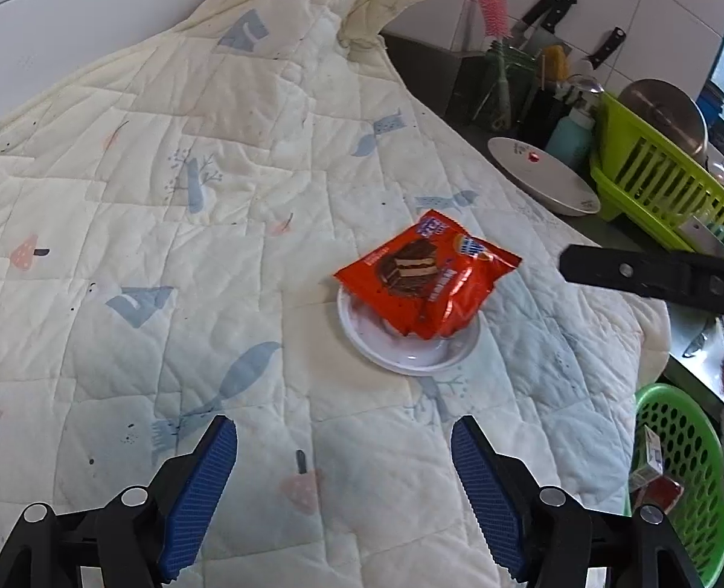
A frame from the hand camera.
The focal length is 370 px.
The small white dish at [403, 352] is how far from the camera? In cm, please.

23.1cm

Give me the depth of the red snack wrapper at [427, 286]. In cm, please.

23.4cm

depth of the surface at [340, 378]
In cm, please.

21.6cm

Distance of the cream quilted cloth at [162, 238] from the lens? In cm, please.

25.5cm

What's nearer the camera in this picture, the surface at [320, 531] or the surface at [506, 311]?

the surface at [320, 531]

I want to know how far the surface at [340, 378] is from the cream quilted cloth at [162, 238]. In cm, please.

17.3cm

